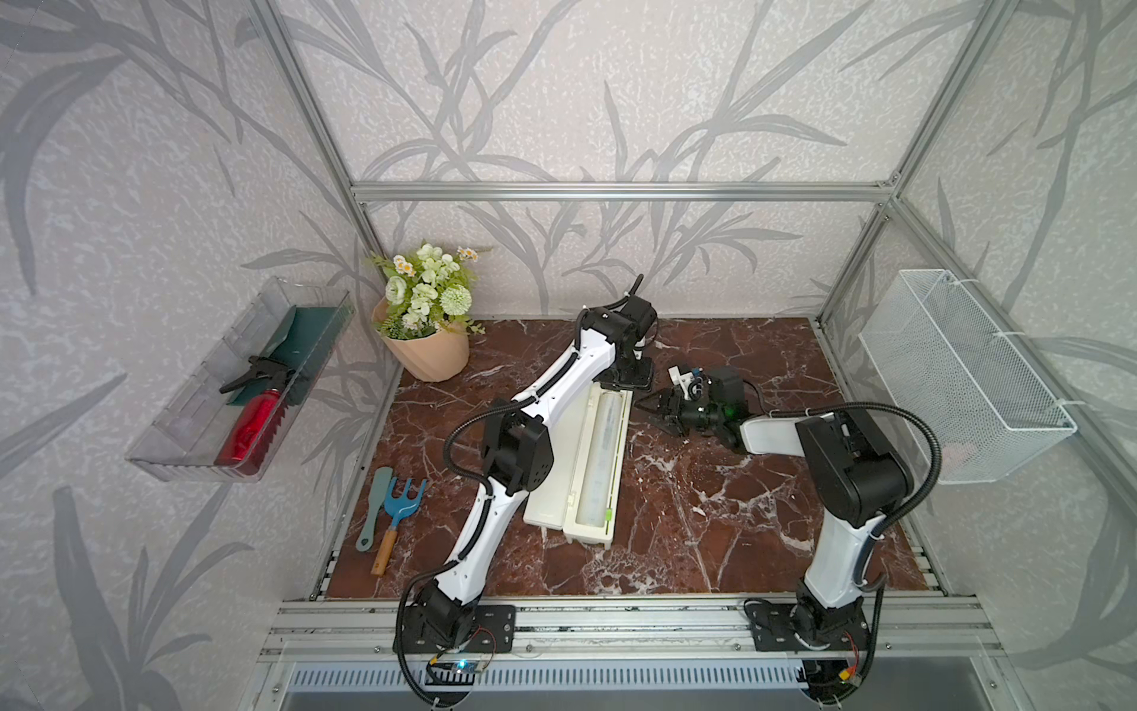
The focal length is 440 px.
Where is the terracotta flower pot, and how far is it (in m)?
(448, 351), 0.965 m
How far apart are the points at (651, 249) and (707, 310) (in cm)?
27.8
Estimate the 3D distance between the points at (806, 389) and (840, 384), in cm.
11.3
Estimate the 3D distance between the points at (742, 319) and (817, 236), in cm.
28.4
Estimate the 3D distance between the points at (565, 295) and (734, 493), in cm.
67.2
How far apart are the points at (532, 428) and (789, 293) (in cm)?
93.5
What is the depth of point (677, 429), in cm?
88.5
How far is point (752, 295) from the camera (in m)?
1.229
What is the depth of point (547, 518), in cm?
80.0
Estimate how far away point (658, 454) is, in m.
0.968
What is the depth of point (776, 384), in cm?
109.3
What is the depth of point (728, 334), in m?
1.206
